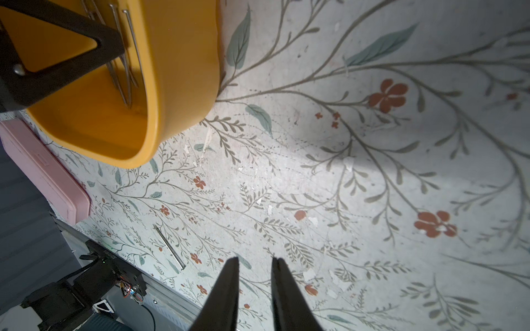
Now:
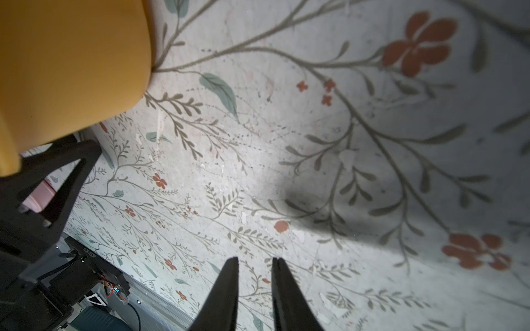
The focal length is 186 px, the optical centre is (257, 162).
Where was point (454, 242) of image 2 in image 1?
[421, 218]
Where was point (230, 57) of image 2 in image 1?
[270, 95]
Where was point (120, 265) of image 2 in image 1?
[141, 264]
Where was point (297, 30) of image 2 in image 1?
[316, 82]
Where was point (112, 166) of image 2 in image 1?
[156, 171]
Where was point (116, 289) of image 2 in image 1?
[133, 290]
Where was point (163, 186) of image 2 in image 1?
[202, 187]
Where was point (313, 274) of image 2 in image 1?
[324, 253]
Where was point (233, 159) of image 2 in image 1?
[265, 164]
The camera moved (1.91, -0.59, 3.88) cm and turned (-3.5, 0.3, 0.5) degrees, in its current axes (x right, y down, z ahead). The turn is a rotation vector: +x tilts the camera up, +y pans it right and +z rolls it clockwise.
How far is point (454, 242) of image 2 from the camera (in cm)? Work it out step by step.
In image 1: (421, 218)
Lens distortion: small
Without the rotation = (421, 218) rotated by (3.5, -0.3, -0.5) degrees = (417, 204)
Shift in y = 204 − 242 = -38 px
Pixels from centre = 204 − 162 = 42 px
Depth = (focal length × move down − pixels from centre × move ahead) / shift = (186 × (-0.59) − 42 × 3.88) / (-38) = (-109.74 − 162.96) / (-38) = -272.7 / (-38) = 7.2 cm
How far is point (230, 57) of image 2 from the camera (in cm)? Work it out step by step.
In image 1: (270, 95)
Lens distortion: small, but non-square pixels can throw off triangulation
Depth ≈ 8.0 cm
